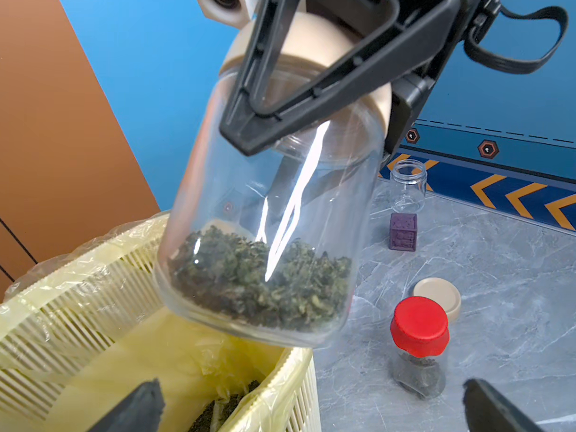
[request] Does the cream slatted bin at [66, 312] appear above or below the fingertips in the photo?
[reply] above
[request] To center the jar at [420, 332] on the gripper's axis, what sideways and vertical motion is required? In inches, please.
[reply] right by 5.0 / down by 7.8
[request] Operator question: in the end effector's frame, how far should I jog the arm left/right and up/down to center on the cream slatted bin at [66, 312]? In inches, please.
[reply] left by 9.4 / down by 4.9
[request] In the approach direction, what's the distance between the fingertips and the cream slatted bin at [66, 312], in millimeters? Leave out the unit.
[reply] 169
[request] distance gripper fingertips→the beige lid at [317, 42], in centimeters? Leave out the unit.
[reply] 11.0
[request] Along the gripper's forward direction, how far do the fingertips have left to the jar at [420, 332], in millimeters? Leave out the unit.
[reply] 217
